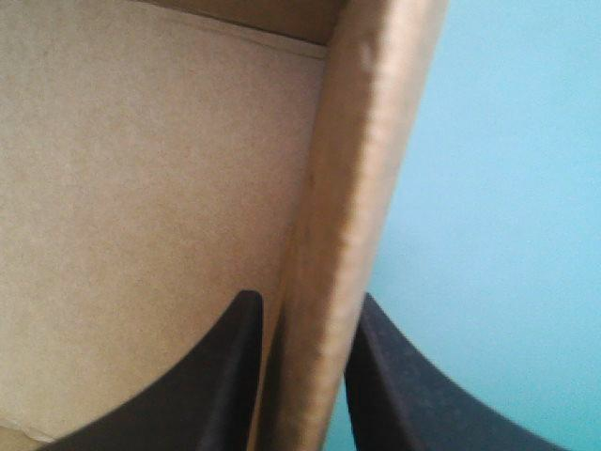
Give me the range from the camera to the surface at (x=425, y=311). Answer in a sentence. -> Its depth is about 22.0 centimetres.
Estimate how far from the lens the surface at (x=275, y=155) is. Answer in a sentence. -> It's 14.9 centimetres away.
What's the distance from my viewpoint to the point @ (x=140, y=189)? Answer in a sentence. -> It's 15.3 centimetres away.
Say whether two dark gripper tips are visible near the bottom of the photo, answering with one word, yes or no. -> Yes
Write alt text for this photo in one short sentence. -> Close-up of a black gripper's two tips on either side of a brown, cardboard-like edge, with a blue-green surface beyond.
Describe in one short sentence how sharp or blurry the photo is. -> The photo is soft and blurry, especially on the close-up edge running through it.
